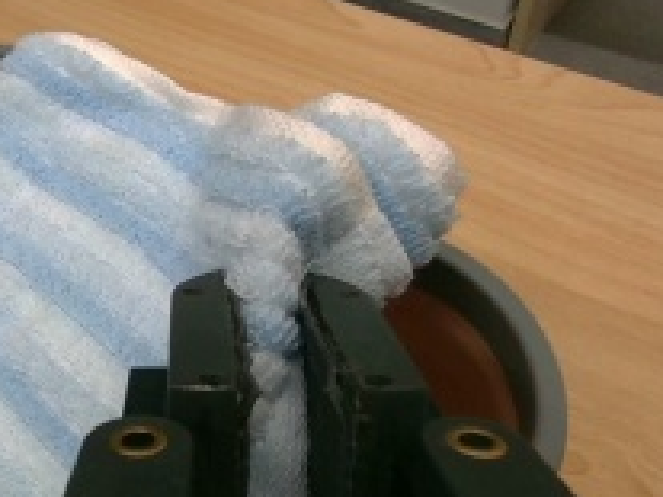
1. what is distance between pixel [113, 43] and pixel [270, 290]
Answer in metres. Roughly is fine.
0.30m
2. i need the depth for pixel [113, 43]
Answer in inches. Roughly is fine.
14in
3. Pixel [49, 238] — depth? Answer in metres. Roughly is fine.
0.12m
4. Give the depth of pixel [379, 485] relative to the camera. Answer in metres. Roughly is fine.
0.07m
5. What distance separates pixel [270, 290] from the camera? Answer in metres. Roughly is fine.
0.10m
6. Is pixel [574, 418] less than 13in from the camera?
yep
